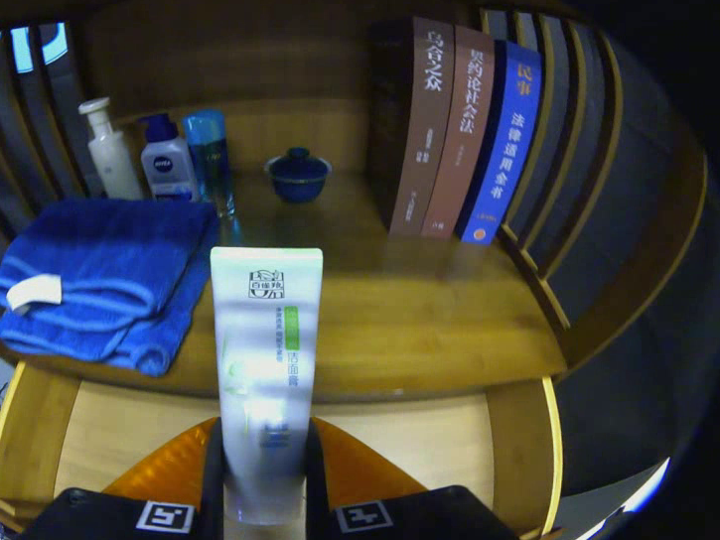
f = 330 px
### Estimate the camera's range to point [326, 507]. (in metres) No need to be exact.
0.06

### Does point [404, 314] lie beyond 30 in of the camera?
nope

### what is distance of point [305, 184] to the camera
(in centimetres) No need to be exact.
33

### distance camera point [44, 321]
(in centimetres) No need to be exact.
15

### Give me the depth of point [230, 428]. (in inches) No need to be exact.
4

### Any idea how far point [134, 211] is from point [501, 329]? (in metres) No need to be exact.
0.34

